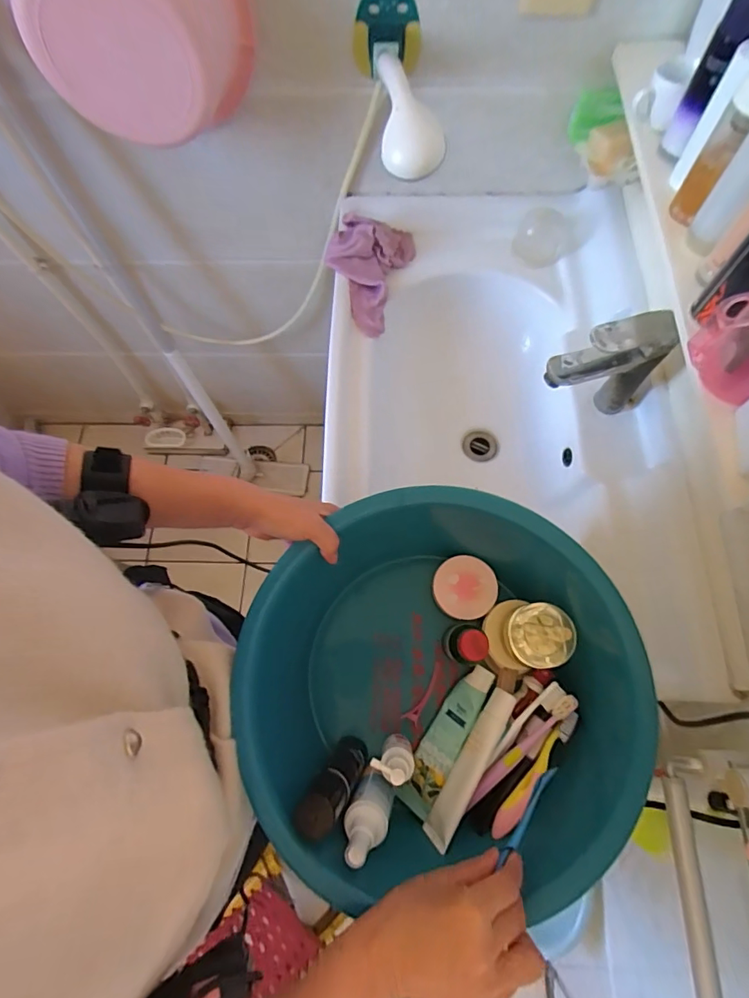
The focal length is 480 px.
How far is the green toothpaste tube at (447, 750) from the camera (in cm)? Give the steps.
Endpoints: (480, 666), (409, 809)
Real size ≈ 17.4 cm
Size in the image = √((480 − 409)² + (809 − 666)²) = 160 px
Depth = focal length × real size ÷ size in the image = 480 × 17.4 ÷ 160 = 52.2 cm
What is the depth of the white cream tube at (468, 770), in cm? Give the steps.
Endpoints: (507, 691), (431, 843)
Real size ≈ 17.2 cm
Size in the image = √((507 − 431)² + (843 − 691)²) = 170 px
Depth = focal length × real size ÷ size in the image = 480 × 17.2 ÷ 170 = 48.6 cm
